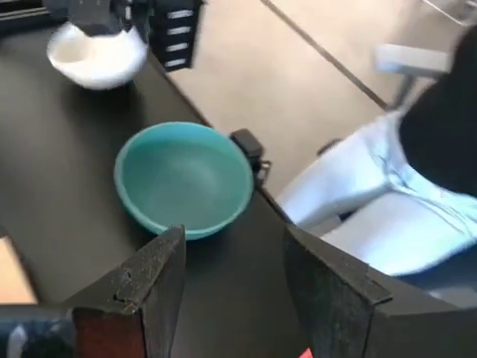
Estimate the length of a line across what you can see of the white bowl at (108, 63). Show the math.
Actual size ≈ 13.6 cm
Opposite edges: (46, 53), (143, 61)
Size in pixels = √((143 - 46)² + (61 - 53)²) = 97 px
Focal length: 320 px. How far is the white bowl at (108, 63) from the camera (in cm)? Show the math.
Depth = focal length × actual size / size in pixels = 320 × 13.6 / 97 = 44.9 cm
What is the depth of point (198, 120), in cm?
50.2
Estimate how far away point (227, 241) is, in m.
0.396
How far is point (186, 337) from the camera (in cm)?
32.8
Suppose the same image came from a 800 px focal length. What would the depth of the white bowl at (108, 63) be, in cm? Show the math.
Depth = focal length × actual size / size in pixels = 800 × 13.6 / 97 = 112.2 cm
